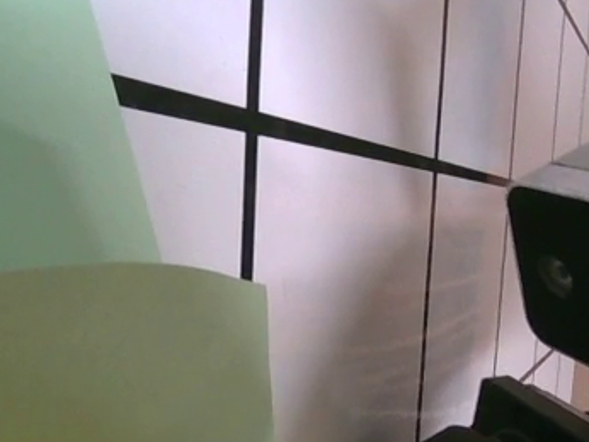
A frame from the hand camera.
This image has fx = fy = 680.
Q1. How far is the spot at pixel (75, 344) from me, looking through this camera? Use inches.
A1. roughly 3.2 inches

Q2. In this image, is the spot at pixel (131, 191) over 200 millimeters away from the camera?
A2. no

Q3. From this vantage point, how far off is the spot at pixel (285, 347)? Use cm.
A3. roughly 13.3 centimeters

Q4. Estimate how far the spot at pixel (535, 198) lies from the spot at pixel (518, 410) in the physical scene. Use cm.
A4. roughly 5.9 centimeters

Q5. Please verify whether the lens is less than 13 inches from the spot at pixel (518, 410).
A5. yes

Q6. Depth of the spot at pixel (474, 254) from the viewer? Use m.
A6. roughly 0.253 meters

